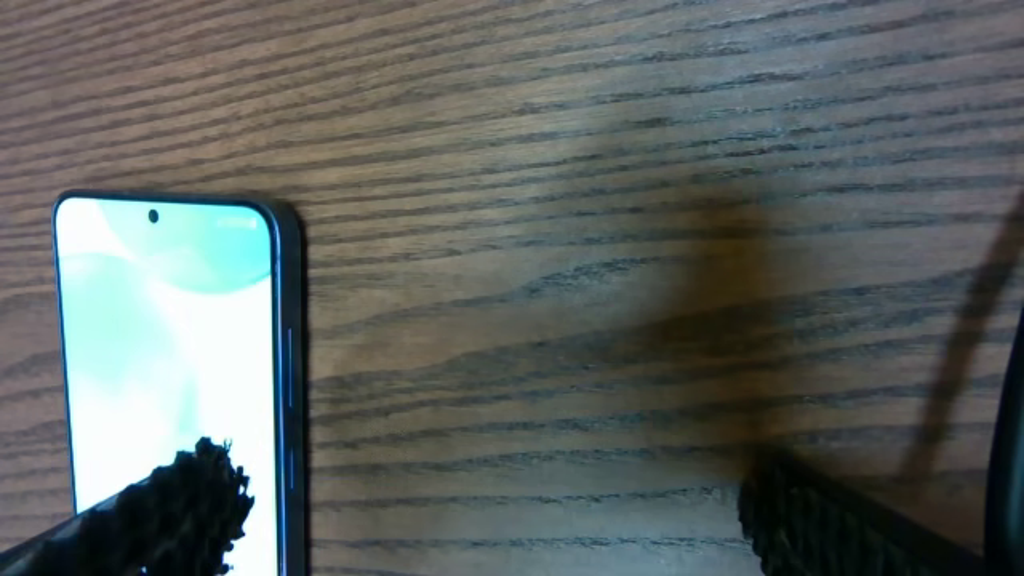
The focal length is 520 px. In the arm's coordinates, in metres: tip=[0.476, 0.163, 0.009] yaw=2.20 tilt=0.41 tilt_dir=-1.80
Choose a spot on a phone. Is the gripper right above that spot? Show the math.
Phone: pixel (180, 264)
Where the gripper would land: (528, 439)
Offset right in the image ~ -0.085 m
Offset up in the image ~ 0.035 m
Image right, in the arm's axes = (cos(yaw), sin(yaw)) = (cos(2.20), sin(2.20)) = (-0.589, 0.808)
Image up, in the arm's axes = (-sin(yaw), cos(yaw)) = (-0.808, -0.589)
Move = offset right * image right + offset up * image up = -0.085 * (-0.589, 0.808) + 0.035 * (-0.808, -0.589) = (0.022, -0.089) m
Goal = tip + move = (0.476, 0.163) + (0.022, -0.089) = (0.498, 0.074) m
Length of the move = sqrt(0.022**2 + (-0.089)**2) = 0.092 m
Lined up (within 0.02 m)? 0.092 >= 0.02, so no
